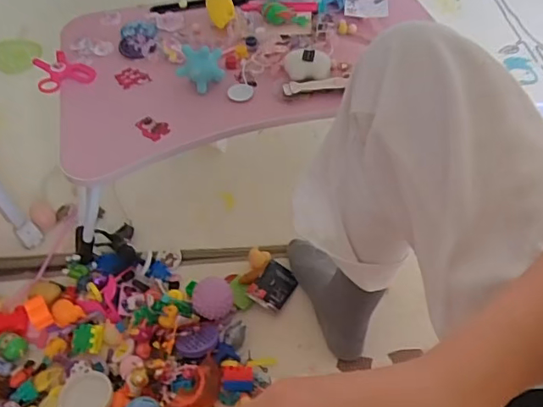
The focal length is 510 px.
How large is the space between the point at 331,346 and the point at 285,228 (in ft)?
0.87

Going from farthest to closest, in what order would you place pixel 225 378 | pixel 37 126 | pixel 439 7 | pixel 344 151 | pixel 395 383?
pixel 439 7
pixel 37 126
pixel 225 378
pixel 344 151
pixel 395 383

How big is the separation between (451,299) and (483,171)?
11.1 cm

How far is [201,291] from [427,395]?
0.56m

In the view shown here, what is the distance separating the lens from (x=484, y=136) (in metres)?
0.44

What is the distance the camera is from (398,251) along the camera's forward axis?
60.9cm

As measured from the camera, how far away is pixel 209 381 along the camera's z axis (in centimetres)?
69.3

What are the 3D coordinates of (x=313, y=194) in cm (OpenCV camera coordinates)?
(5.3, -1.2, 65.4)

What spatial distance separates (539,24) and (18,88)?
122.4 cm

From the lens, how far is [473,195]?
431 millimetres

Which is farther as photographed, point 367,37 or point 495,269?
point 367,37

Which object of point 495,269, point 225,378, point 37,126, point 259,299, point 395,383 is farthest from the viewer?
point 37,126

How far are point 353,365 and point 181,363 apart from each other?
0.24 meters

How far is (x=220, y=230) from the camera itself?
3.074ft

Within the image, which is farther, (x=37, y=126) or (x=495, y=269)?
(x=37, y=126)

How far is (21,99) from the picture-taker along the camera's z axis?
3.831 feet

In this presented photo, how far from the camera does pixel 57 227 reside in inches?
35.30

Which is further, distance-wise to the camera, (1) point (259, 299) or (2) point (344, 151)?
(1) point (259, 299)

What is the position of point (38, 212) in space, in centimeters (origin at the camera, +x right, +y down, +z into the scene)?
(-41.2, 1.6, 89.7)

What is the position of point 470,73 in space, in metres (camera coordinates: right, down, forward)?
(0.174, -0.114, 0.451)

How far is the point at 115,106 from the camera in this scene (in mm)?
711

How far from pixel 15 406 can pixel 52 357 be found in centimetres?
7.5

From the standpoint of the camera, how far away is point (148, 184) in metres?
0.88
